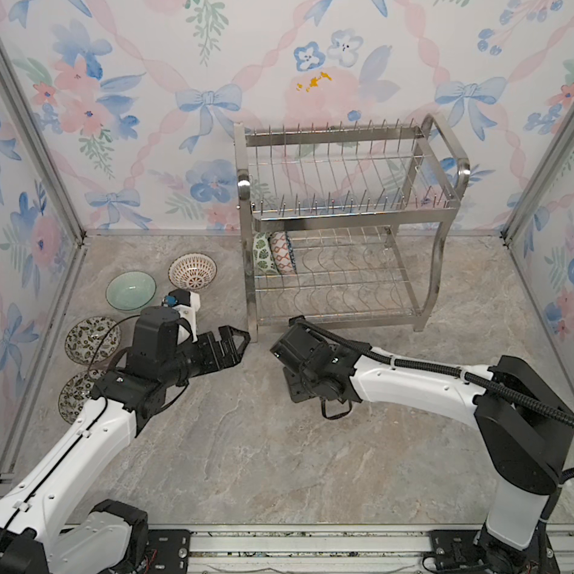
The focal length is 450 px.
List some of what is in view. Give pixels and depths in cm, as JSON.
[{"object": "green leaf pattern bowl", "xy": [263, 262], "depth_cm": 103.4}, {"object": "blue triangle pattern bowl", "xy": [279, 242], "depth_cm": 103.7}, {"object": "maroon patterned white bowl", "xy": [193, 270], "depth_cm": 112.8}, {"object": "mint green bowl", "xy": [131, 291], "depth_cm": 107.4}, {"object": "black floral bowl", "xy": [91, 340], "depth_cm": 100.2}]
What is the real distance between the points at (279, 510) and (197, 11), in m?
0.926
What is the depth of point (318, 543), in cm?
77.1
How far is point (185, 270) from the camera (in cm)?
111.8
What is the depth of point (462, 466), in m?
0.848
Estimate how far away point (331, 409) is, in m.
0.920
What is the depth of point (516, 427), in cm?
46.8
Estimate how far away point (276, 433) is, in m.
0.890
